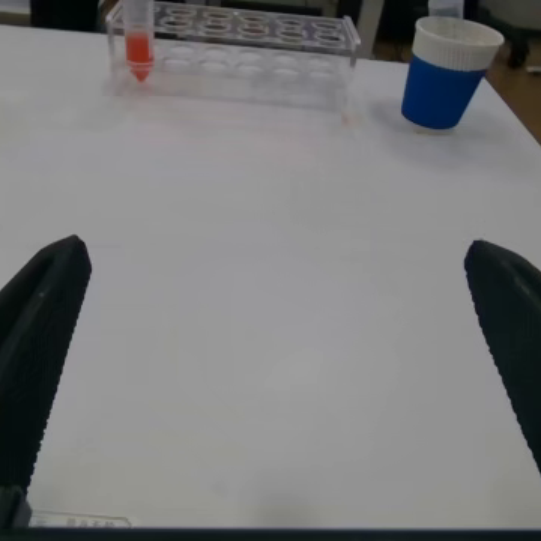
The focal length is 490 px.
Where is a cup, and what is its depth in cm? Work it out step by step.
Position in the image: (457, 44)
Edge pixels: (410, 67), (479, 80)
Size in pixels = √((479 − 410)² + (80 − 67)²) = 70 px
Real size ≈ 6.3 cm
Distance from the camera = focal length × real size / size in pixels = 490 × 6.3 / 70 = 44.1 cm
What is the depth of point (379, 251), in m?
0.350
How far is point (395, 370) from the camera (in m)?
0.276
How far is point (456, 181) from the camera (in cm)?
42.8
